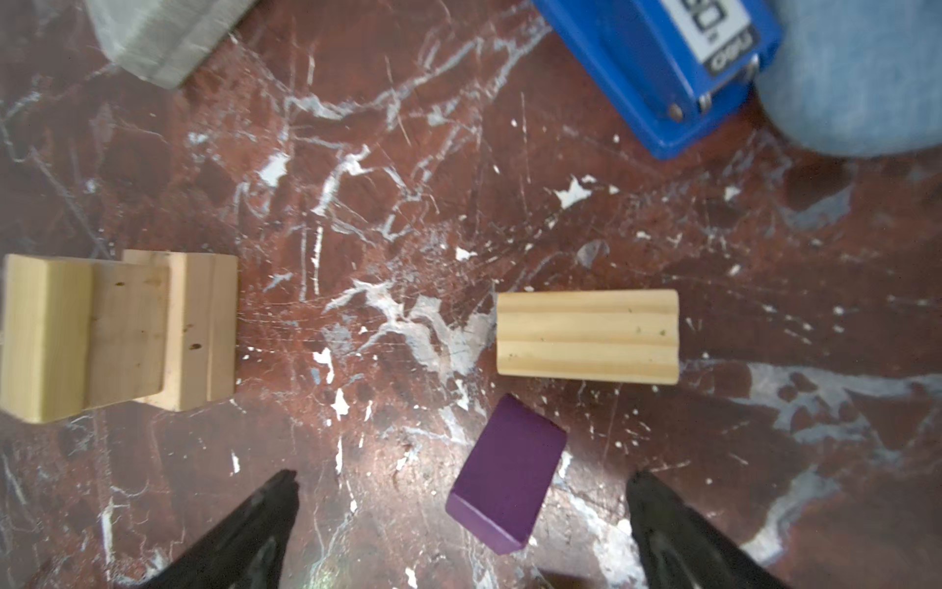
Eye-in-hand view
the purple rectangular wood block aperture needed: 3.0 centimeters
